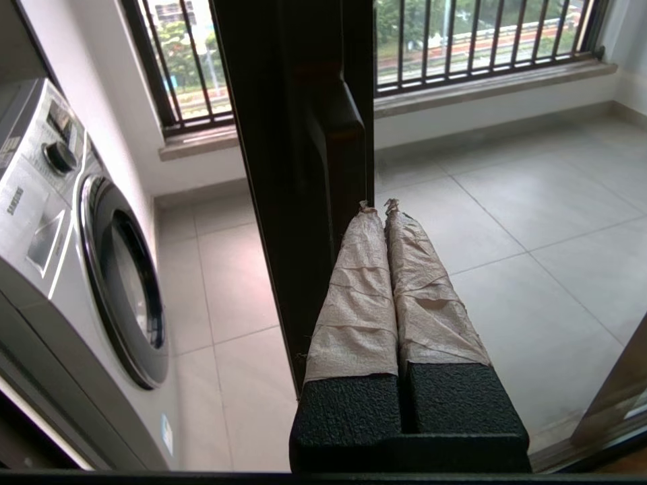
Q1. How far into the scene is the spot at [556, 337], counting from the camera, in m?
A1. About 1.523 metres from the camera.

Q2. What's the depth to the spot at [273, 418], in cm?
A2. Close to 135.0 centimetres.

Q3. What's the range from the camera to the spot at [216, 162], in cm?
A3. The spot at [216, 162] sits about 213.7 centimetres away.

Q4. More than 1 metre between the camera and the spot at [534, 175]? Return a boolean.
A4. true

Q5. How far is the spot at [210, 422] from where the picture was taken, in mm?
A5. Estimated at 1345 millimetres.

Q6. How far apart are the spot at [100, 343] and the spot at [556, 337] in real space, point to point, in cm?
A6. Approximately 144.8 centimetres.

